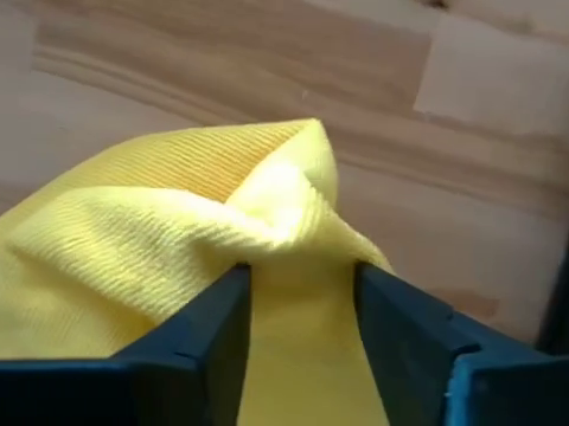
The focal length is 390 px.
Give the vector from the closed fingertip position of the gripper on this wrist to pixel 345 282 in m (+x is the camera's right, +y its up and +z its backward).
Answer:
(0.010, -0.001, 0.001)

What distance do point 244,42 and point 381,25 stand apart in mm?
61

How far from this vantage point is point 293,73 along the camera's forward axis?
0.171 m

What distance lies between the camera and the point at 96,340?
12.8cm

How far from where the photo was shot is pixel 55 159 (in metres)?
0.168

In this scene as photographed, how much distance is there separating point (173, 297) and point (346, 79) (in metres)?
0.121

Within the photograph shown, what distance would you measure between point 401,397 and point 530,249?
0.143 metres

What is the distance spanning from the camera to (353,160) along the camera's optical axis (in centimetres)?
17.6

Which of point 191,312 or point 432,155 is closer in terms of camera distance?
point 191,312

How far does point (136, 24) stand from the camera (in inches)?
6.52

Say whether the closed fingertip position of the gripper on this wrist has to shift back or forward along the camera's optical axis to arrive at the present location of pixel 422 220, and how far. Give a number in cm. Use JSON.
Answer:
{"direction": "forward", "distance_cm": 7.1}

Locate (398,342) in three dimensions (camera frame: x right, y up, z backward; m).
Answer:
(0.023, -0.026, -0.078)

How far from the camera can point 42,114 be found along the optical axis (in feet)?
0.546

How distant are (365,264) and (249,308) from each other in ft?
0.112

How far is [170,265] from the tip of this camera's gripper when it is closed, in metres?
0.040

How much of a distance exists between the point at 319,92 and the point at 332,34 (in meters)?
0.026

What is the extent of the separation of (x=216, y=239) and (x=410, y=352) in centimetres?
5.5

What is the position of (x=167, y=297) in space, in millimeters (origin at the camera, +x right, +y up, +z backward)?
(-34, -24, -109)

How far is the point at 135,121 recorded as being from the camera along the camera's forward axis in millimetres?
169

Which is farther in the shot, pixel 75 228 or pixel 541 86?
pixel 541 86

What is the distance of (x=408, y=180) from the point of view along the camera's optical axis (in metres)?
0.178

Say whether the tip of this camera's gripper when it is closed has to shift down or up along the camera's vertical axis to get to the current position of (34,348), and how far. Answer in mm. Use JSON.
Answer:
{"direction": "down", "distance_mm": 31}

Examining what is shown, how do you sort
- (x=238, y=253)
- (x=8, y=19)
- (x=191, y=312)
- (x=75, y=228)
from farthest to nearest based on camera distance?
(x=8, y=19)
(x=75, y=228)
(x=238, y=253)
(x=191, y=312)

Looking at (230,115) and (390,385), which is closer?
(390,385)

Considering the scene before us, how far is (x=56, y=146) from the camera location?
0.550ft

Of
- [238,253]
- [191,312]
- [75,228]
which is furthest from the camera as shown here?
[75,228]

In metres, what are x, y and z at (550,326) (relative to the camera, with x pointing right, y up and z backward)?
(0.127, -0.054, -0.187)
